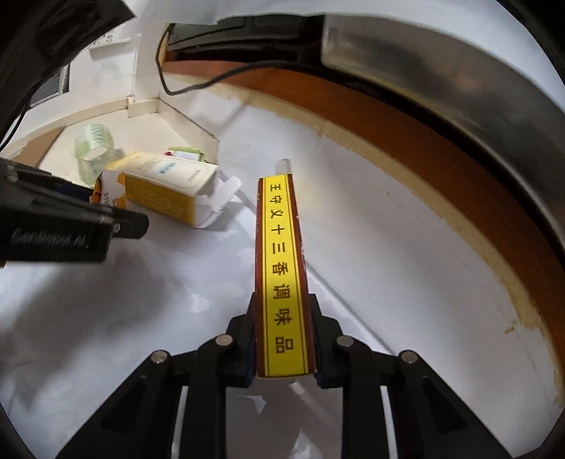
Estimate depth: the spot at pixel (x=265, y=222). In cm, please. 11.6 cm
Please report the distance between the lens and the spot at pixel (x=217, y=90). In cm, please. 21.6 cm
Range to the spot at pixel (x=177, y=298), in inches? 5.7 in
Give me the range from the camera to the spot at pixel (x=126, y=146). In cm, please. 28.0 cm
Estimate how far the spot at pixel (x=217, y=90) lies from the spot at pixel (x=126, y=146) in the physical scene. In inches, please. 8.1 in
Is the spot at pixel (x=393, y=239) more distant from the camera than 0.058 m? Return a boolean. True
